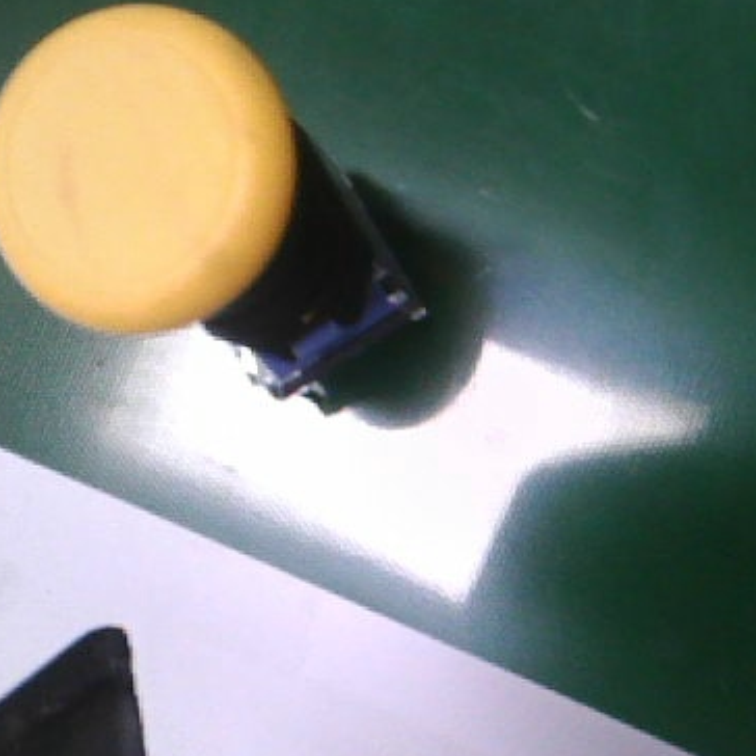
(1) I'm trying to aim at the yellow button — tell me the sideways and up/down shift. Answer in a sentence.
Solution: To line the gripper up with the yellow button, it should move 37 mm to the left and 60 mm up.
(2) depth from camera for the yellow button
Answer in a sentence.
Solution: From the lens, the yellow button is about 106 mm away.
